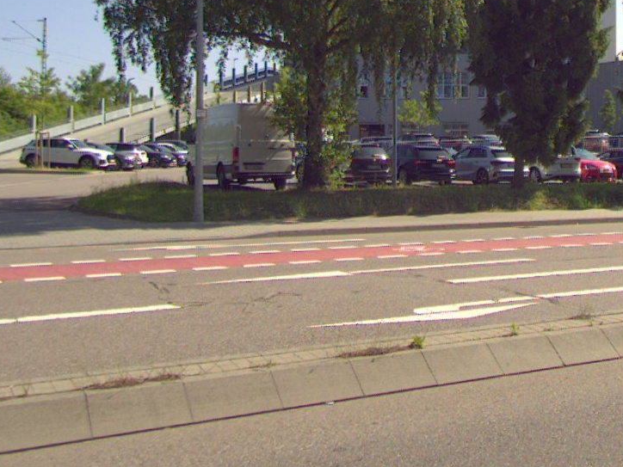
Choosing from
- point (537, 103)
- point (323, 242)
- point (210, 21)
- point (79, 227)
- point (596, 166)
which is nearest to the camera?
point (323, 242)

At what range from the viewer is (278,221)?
59.1ft

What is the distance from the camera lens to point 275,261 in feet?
37.6

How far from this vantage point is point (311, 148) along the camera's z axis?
2428 cm

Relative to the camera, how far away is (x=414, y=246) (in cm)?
1320

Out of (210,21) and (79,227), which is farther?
(210,21)

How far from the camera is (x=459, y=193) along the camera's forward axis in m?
22.9

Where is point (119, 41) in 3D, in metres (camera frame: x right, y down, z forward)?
(-5.10, -4.95, 22.95)

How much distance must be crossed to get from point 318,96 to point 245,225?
8.08 meters

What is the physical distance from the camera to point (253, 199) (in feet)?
68.2

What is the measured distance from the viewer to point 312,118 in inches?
953

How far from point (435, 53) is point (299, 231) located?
26.6 feet

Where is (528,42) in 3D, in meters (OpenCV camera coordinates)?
(6.20, -5.20, 23.33)

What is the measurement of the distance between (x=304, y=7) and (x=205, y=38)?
276 cm

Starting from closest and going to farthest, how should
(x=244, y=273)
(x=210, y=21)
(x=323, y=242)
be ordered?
(x=244, y=273)
(x=323, y=242)
(x=210, y=21)

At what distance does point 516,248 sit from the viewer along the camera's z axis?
41.2 feet

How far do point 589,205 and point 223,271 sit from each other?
14.7 m

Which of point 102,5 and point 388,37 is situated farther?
point 102,5

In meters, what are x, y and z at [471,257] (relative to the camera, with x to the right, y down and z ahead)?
(2.16, 0.32, 11.32)

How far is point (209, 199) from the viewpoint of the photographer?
20.5 meters

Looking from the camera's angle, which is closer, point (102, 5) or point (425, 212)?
point (425, 212)

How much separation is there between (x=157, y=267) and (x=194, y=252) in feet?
5.68

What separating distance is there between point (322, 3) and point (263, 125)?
12.5 feet
